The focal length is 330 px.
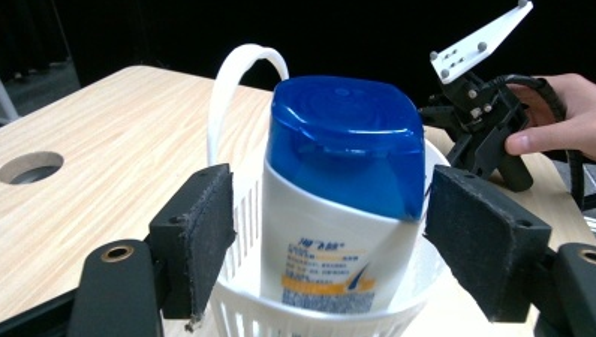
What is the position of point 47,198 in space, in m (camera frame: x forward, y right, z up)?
(0.273, -0.210, -0.025)

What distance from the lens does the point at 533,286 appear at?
67mm

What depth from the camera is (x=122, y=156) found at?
0.323 meters

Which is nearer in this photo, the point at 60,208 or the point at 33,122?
the point at 60,208

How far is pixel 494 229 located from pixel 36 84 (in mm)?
2201

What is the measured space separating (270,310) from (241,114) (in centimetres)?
33.5

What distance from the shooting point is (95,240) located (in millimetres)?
245

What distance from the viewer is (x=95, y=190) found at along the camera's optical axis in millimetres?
284

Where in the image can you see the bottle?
(343,187)

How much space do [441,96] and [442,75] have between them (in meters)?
0.098

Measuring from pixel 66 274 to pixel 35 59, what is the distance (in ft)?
6.924

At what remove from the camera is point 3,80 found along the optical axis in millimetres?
1669

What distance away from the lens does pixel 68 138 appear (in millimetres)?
338

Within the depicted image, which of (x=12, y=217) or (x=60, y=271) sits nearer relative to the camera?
(x=60, y=271)

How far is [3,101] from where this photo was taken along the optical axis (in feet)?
4.444

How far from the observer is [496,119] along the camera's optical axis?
266mm

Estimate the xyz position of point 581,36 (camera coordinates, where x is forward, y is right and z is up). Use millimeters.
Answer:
(762, 682, 317)

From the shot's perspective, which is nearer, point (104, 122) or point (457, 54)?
point (457, 54)
